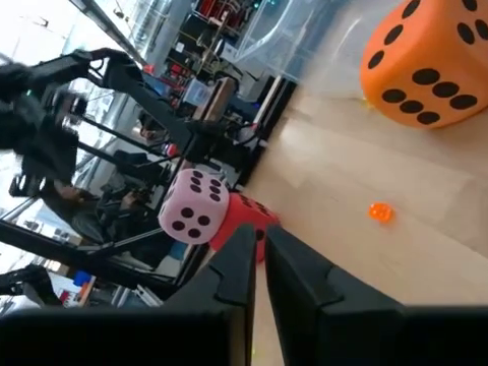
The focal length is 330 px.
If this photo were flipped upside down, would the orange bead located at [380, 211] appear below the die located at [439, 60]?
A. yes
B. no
B.
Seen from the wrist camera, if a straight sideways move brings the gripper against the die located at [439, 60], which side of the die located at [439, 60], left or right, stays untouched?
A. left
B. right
B.
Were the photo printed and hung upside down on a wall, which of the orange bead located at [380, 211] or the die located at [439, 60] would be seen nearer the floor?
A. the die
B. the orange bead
A.
